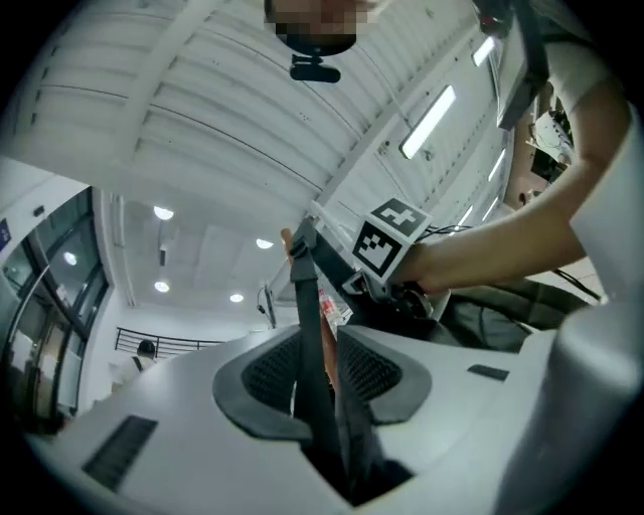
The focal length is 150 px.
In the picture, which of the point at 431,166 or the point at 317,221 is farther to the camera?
the point at 431,166

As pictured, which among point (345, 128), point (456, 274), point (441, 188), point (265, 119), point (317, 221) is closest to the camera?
point (456, 274)

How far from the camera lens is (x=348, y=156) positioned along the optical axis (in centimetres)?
144.9

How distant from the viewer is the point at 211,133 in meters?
0.855

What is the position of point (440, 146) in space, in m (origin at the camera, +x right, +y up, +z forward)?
(1.931, 1.792, 1.775)

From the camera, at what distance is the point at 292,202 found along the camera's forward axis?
5.237ft

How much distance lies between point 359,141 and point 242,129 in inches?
45.51

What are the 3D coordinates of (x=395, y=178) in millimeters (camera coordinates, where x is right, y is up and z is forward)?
(1075, 1124, 1928)

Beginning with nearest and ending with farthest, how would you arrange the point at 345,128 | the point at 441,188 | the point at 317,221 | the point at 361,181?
the point at 317,221 < the point at 345,128 < the point at 361,181 < the point at 441,188

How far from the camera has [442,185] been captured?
2.372m

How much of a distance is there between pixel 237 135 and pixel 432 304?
1561 millimetres

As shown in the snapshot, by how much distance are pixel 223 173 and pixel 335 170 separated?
111.9 cm

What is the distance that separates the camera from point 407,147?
1.256 meters

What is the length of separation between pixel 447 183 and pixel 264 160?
10.551 ft

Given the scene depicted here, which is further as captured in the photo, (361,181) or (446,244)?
(361,181)

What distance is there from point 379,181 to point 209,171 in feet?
6.410

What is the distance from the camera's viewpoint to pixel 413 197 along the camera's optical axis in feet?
7.700

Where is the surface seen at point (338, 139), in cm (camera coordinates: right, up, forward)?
(17.6, 118.5, 131.3)

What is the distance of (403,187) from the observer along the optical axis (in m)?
2.097

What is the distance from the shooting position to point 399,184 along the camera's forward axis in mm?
2036

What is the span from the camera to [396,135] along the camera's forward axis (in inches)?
57.59

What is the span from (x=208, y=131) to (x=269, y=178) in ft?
2.207
